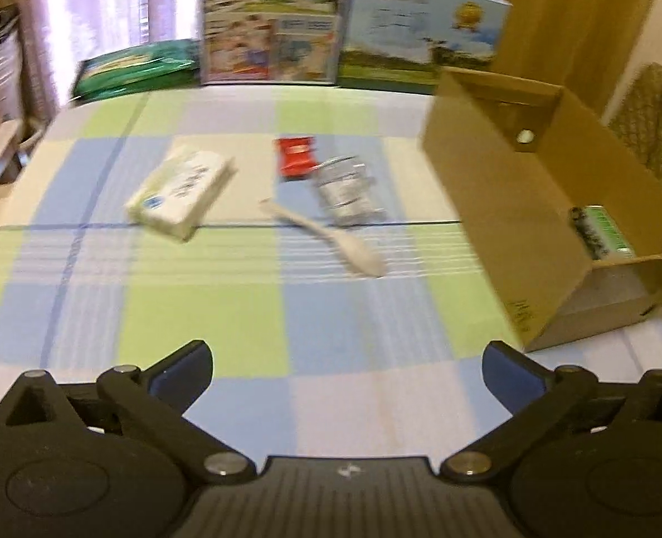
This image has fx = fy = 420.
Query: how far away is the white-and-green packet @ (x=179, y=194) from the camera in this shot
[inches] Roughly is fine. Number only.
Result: 16
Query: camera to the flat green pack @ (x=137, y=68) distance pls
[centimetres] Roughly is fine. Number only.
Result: 55
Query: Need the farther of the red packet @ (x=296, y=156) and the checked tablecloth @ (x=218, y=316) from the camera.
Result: red packet
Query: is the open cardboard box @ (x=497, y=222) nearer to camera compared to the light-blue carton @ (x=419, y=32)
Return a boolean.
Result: true
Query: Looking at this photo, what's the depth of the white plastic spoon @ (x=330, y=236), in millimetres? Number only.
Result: 420
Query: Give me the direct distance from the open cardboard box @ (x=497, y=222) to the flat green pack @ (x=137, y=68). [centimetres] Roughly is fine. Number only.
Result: 56
